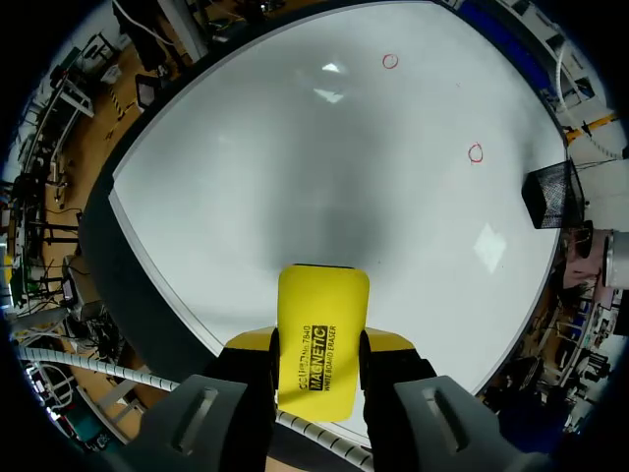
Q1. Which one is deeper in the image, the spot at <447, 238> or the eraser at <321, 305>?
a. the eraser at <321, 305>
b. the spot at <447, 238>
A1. b. the spot at <447, 238>

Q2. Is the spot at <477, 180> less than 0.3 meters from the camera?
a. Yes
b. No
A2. a. Yes

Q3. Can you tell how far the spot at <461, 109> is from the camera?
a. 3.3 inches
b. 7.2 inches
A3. b. 7.2 inches

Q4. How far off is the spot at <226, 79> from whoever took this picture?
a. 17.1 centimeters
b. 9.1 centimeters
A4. a. 17.1 centimeters

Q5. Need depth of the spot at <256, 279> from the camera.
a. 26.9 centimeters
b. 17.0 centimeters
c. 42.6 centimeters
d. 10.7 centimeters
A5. b. 17.0 centimeters

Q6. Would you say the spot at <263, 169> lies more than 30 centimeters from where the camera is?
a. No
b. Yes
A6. a. No

